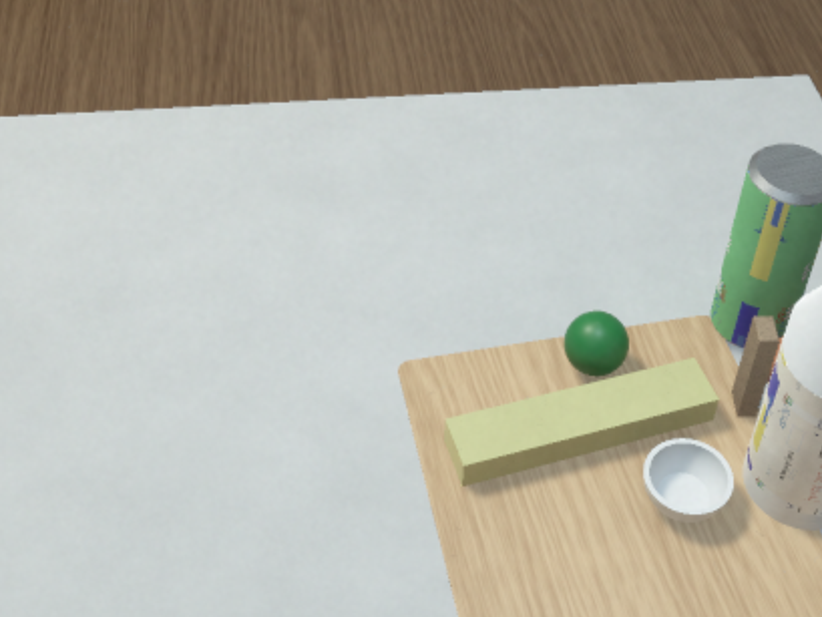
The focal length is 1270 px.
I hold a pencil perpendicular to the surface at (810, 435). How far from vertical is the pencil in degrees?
90°

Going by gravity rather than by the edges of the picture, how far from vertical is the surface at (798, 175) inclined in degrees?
90°

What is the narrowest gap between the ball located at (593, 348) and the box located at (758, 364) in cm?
6.6 centimetres

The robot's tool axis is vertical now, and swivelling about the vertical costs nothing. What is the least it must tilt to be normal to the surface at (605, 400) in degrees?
0°

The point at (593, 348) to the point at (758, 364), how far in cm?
9.7 centimetres

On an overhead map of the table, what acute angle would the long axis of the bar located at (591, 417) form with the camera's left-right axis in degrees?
17°

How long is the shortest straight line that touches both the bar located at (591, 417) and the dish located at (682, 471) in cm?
1.8 centimetres

